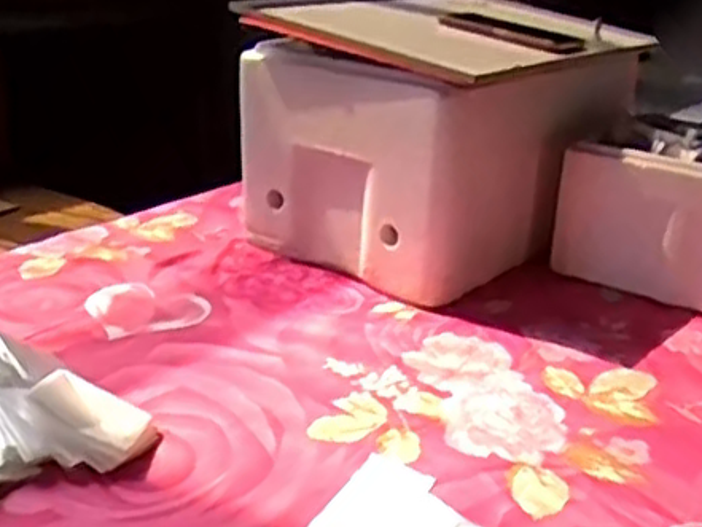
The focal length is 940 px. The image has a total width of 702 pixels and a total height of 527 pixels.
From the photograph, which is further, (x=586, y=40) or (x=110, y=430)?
(x=586, y=40)

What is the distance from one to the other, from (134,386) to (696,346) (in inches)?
20.63

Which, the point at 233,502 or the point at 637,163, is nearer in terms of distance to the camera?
the point at 233,502

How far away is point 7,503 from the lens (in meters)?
0.65

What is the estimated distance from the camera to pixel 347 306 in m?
0.94

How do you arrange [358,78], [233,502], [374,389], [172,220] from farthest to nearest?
[172,220], [358,78], [374,389], [233,502]

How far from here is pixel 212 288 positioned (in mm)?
968

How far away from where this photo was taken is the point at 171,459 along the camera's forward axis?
69.5cm

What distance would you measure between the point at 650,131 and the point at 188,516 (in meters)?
0.66

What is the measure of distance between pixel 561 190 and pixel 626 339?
18.9 centimetres

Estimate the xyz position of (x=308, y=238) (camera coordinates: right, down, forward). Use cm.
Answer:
(-4.6, -2.7, 101.2)

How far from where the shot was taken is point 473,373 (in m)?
0.83

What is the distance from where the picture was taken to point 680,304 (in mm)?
966

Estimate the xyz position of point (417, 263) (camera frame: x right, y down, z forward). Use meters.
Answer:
(0.066, 0.000, 0.929)

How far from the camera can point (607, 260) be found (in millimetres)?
983

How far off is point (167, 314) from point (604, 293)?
456 mm

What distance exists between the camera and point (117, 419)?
694 millimetres

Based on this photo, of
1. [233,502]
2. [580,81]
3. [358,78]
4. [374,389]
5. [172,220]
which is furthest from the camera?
[172,220]

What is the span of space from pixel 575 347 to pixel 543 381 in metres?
0.09

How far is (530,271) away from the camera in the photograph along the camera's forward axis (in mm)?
1026

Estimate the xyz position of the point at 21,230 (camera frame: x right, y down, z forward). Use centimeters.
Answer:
(-56.3, -5.7, 162.5)

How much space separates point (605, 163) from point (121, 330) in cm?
50.1

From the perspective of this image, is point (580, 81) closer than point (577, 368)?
No
